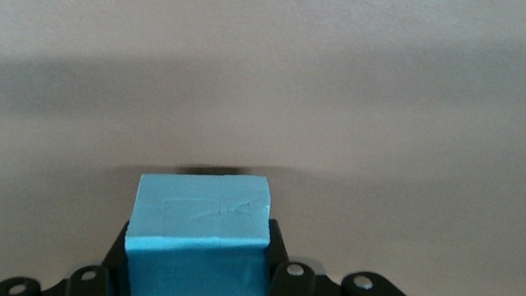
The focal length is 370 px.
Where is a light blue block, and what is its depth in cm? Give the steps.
Position in the image: (197, 235)
Edges: (126, 251), (264, 252)
Size in the image = sqrt((264 - 126)**2 + (252 - 251)**2) = 138 px
Actual size ~ 4.8 cm
Depth = focal length * actual size / size in the image = 370 * 4.8 / 138 = 12.9 cm
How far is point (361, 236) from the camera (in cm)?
21.3
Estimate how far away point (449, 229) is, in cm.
21.1
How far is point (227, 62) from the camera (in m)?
0.196
